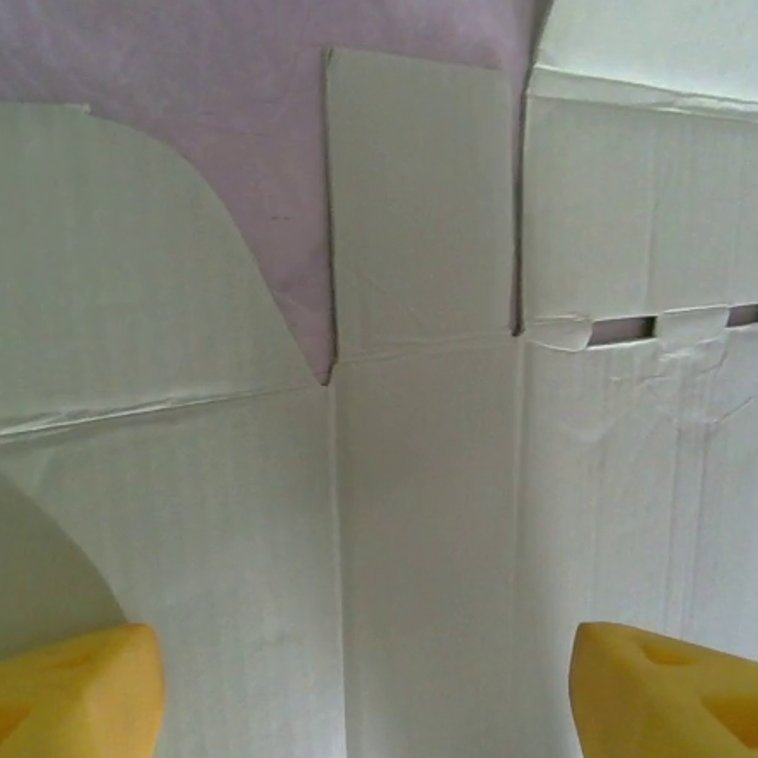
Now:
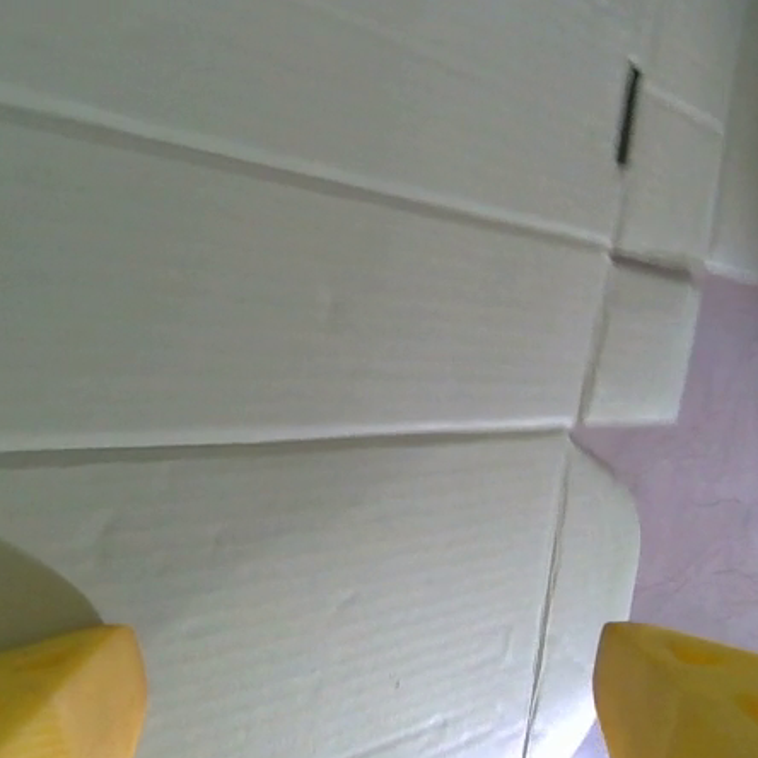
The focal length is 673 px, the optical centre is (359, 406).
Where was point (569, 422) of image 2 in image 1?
hidden
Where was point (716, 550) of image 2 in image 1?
out of view
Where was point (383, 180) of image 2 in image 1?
hidden
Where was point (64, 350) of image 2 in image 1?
out of view
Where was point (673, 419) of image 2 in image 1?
out of view
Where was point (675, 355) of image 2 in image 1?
out of view
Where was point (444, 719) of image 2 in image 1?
out of view
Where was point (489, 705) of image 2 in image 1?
out of view
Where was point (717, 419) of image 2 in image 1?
out of view
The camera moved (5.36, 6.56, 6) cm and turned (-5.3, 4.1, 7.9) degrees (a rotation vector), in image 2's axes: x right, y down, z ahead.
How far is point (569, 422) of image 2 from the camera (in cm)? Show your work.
Match in image 1: hidden, so can't triangulate
Estimated depth: about 14.8 cm
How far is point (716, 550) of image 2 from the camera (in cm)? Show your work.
Match in image 1: out of view, so can't triangulate
Estimated depth: about 20.8 cm
